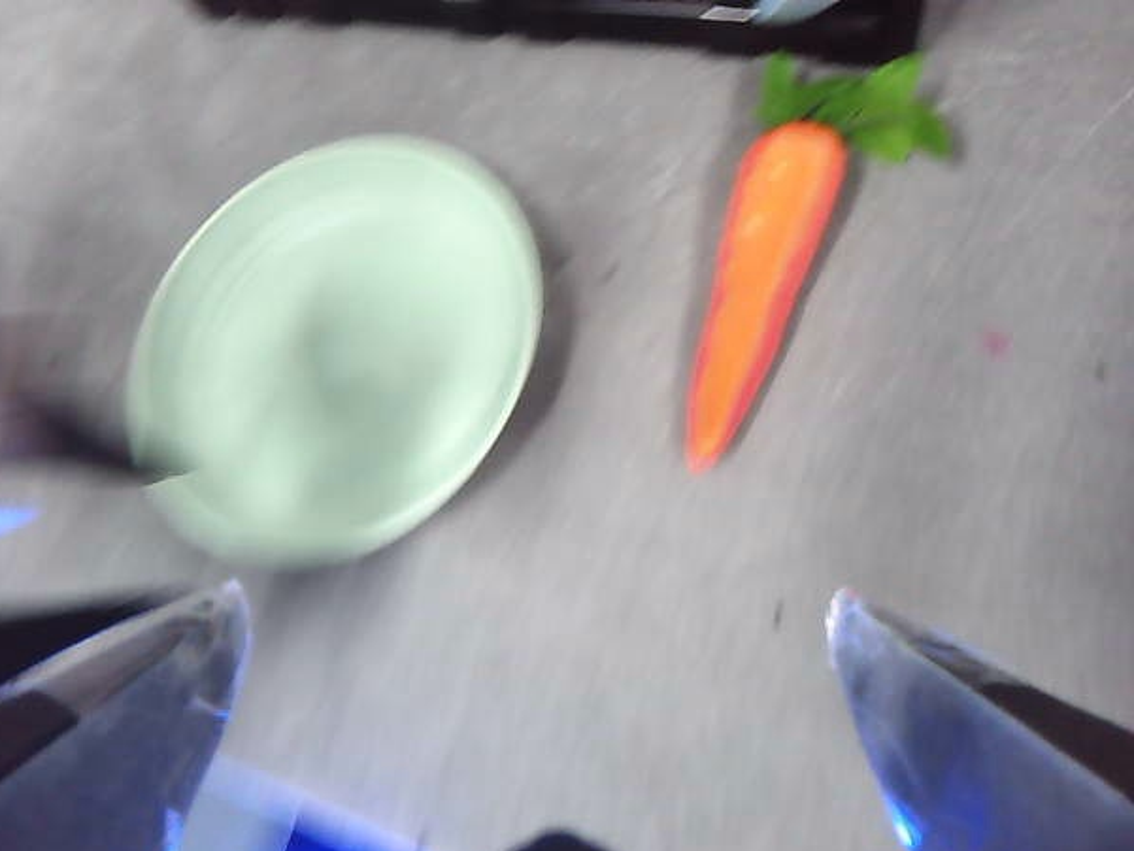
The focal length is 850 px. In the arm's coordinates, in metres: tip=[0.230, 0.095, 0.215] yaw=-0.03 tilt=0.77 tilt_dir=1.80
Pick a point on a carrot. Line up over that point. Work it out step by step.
Carrot: pixel (767, 283)
Where the gripper would land: (670, 712)
Gap right in the image ~ 0.047 m
Gap up in the image ~ 0.161 m
Image right, in the arm's axes = (cos(yaw), sin(yaw)) = (cos(-0.03), sin(-0.03)) = (1.000, -0.030)
Image up, in the arm's axes = (-sin(yaw), cos(yaw)) = (0.030, 1.000)
Move = gap right * image right + gap up * image up = 0.047 * (1.000, -0.030) + 0.161 * (0.030, 1.000) = (0.052, 0.160) m
New position = tip + move = (0.230, 0.095) + (0.052, 0.160) = (0.282, 0.255) m
Length of the move = sqrt(0.052**2 + 0.160**2) = 0.168 m
Lined up already (within 0.02 m)? 0.168 >= 0.02, so no
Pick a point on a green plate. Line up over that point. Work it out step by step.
Green plate: pixel (333, 348)
Where the gripper would land: (670, 712)
Gap right in the image ~ -0.156 m
Gap up in the image ~ 0.168 m
Image right, in the arm's axes = (cos(yaw), sin(yaw)) = (cos(-0.03), sin(-0.03)) = (1.000, -0.030)
Image up, in the arm's axes = (-sin(yaw), cos(yaw)) = (0.030, 1.000)
Move = gap right * image right + gap up * image up = -0.156 * (1.000, -0.030) + 0.168 * (0.030, 1.000) = (-0.151, 0.173) m
New position = tip + move = (0.230, 0.095) + (-0.151, 0.173) = (0.079, 0.268) m
Length of the move = sqrt((-0.151)**2 + 0.173**2) = 0.230 m
Lined up already (within 0.02 m)? 0.230 >= 0.02, so no
